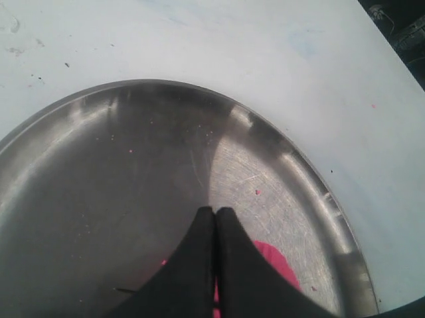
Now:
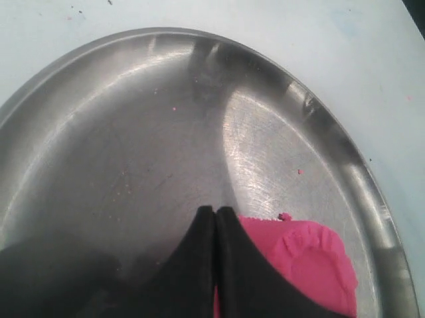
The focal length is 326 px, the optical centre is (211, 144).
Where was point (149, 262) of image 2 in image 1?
[110, 291]
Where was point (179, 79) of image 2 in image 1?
[134, 123]
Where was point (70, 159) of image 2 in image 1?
[32, 210]
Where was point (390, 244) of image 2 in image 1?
[348, 250]
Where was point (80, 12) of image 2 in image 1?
[40, 78]
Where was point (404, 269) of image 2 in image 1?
[364, 273]
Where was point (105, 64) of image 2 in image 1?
[62, 122]
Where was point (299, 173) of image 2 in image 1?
[256, 193]
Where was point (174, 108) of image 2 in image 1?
[130, 151]
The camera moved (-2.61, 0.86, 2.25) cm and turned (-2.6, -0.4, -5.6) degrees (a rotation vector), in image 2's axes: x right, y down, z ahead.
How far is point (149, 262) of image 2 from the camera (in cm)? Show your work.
In image 1: (110, 291)
Lens distortion: small
With the camera's turn undone = (110, 291) rotated by (2.6, 0.4, 5.6) degrees = (101, 263)
Disparity in x = 101 − 149 = -48 px
Pixels from centre = 101 − 211 = -110 px
Depth = (focal length × move right − pixels from centre × move ahead) ÷ disparity = (326 × (-2.61) − (-110) × 2.25) ÷ (-48) = (-850.86 − (-247.5)) ÷ (-48) = -603.36 ÷ (-48) = 12.6 cm
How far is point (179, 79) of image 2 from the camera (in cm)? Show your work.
In image 1: (134, 123)
Lens distortion: small
With the camera's turn undone = (134, 123) rotated by (2.6, 0.4, 5.6) degrees = (139, 101)
Disparity in x = 139 − 179 = -40 px
Pixels from centre = 139 − 211 = -72 px
Depth = (focal length × move right − pixels from centre × move ahead) ÷ disparity = (326 × (-2.61) − (-72) × 2.25) ÷ (-40) = (-850.86 − (-162)) ÷ (-40) = -688.86 ÷ (-40) = 17.2 cm
